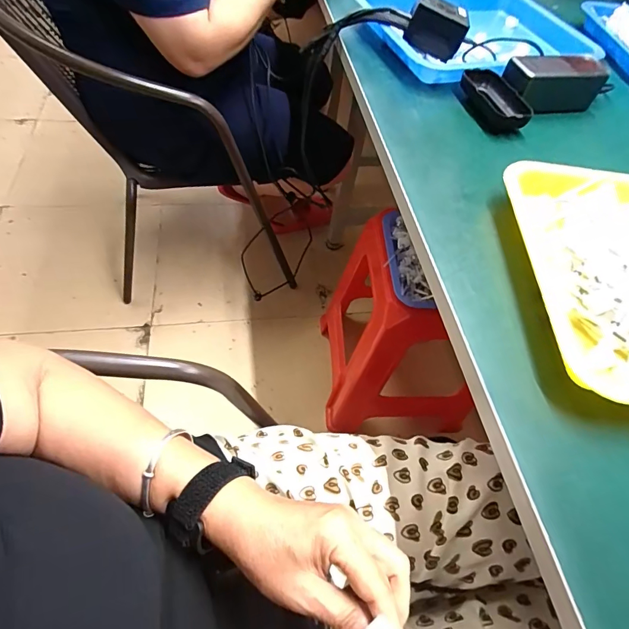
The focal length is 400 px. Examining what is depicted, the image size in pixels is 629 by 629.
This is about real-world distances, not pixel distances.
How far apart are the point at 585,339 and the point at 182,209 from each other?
1390 millimetres

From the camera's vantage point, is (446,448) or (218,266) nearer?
(446,448)

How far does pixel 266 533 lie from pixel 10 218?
58.57 inches

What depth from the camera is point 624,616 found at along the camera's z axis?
8.75 inches

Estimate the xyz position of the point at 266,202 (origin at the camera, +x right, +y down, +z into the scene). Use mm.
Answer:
(-149, -351, 1246)

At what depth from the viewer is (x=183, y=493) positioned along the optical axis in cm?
27.7

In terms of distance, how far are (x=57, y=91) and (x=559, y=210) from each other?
0.891 meters

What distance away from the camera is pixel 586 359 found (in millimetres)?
304

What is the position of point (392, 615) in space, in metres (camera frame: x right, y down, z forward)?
(0.047, 0.180, 0.237)

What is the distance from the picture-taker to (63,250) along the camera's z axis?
127.3 centimetres

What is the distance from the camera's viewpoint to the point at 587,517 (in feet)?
0.817

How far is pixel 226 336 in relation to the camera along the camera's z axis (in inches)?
44.24

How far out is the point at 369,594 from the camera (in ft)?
0.779

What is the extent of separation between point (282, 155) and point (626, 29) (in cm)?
72.5

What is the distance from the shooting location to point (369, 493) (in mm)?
405

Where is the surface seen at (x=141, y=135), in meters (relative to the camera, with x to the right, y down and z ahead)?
(-0.366, -0.378, 0.844)

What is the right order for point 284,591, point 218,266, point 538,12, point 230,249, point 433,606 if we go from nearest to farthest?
1. point 284,591
2. point 433,606
3. point 538,12
4. point 218,266
5. point 230,249

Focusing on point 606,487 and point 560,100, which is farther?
point 560,100

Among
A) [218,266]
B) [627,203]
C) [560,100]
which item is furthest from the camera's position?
[218,266]

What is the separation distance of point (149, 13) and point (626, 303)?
771 millimetres

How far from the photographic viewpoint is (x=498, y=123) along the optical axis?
1.659ft

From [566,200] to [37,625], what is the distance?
51.0 centimetres

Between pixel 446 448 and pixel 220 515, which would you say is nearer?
pixel 220 515
